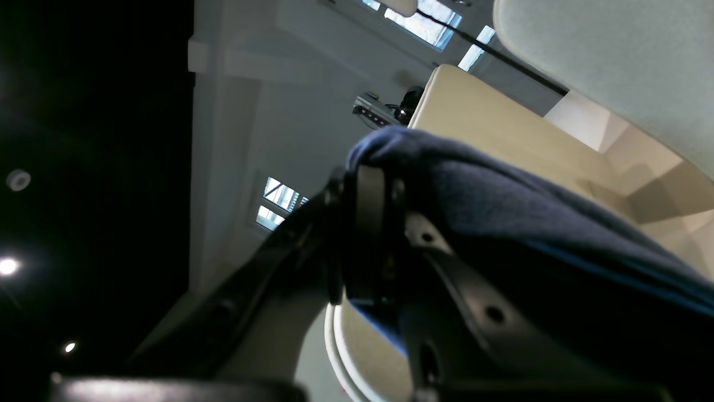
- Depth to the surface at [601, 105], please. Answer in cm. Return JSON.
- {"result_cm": 39}
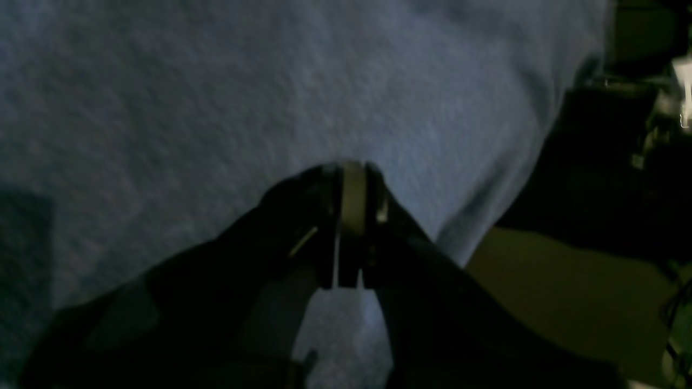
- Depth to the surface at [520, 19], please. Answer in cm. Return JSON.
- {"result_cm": 19}
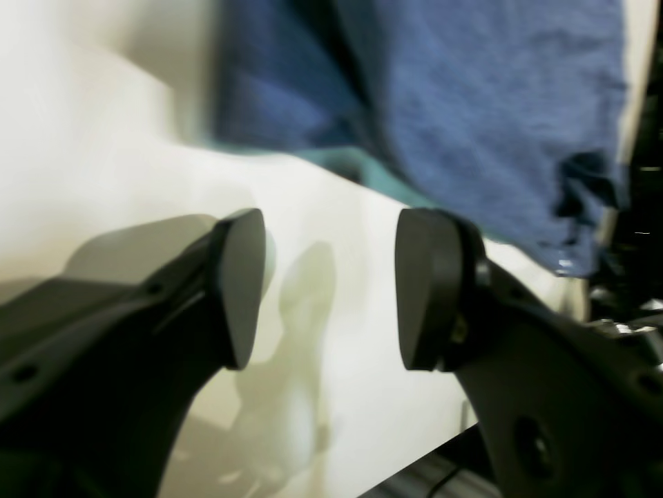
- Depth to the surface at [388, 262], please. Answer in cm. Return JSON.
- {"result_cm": 20}
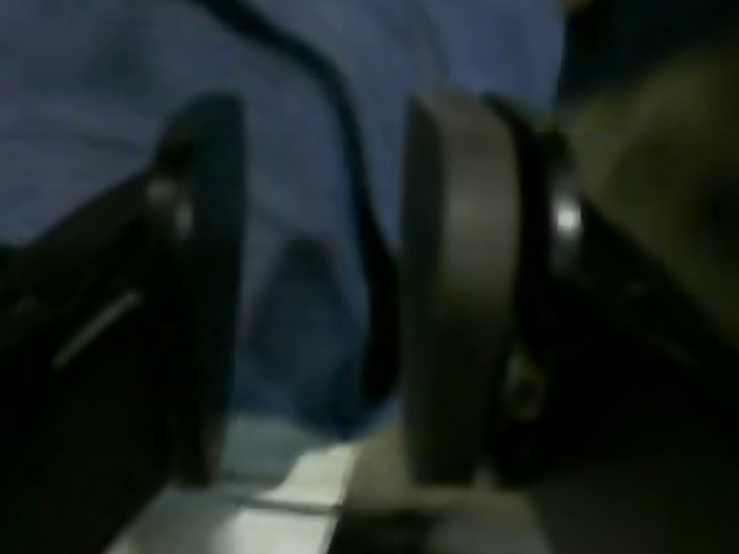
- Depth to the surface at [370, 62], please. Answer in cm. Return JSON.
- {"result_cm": 23}
